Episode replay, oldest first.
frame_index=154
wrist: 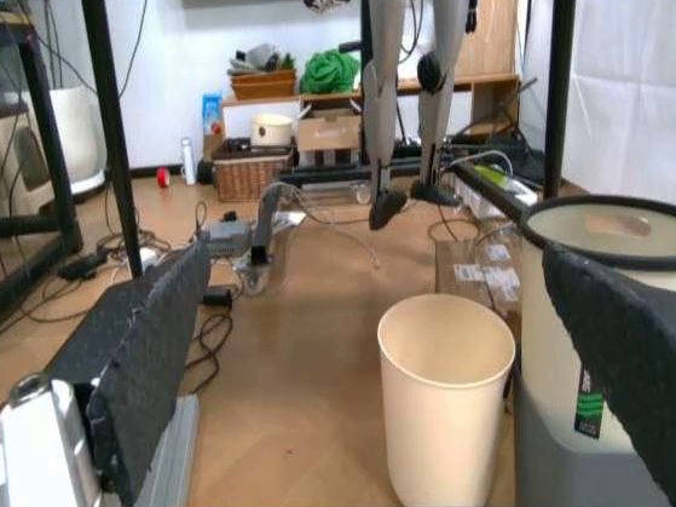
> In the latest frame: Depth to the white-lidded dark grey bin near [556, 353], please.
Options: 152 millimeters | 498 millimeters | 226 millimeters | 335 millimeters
498 millimeters
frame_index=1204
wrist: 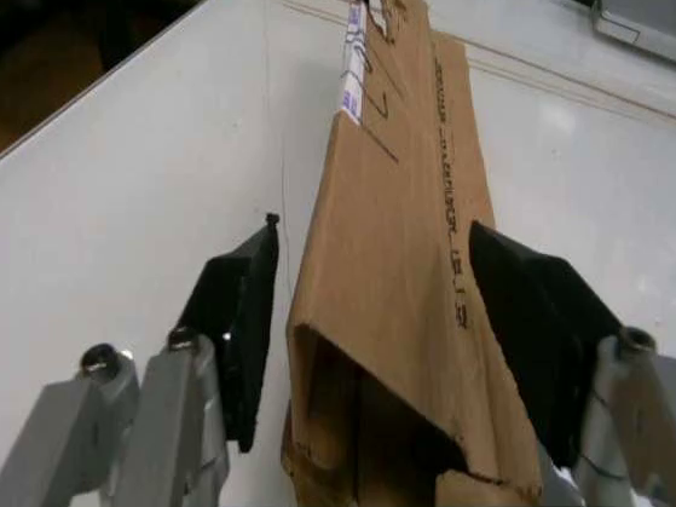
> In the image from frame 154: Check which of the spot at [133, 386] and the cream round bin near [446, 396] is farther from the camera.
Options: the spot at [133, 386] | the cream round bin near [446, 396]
the cream round bin near [446, 396]
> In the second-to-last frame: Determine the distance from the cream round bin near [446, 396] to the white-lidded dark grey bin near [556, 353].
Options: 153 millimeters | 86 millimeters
153 millimeters
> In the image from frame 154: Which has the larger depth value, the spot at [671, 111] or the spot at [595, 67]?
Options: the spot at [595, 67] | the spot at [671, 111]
the spot at [595, 67]
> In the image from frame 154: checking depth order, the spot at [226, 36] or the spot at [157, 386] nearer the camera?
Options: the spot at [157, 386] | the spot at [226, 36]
the spot at [157, 386]
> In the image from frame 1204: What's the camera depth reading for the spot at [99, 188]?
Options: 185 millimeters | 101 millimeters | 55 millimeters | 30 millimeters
185 millimeters
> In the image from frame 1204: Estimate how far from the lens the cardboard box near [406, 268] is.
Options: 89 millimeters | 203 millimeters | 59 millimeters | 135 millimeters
135 millimeters
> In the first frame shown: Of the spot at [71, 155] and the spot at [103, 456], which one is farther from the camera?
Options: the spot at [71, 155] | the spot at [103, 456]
the spot at [71, 155]
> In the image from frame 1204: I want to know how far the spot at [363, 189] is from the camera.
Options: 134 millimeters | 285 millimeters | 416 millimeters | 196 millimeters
134 millimeters
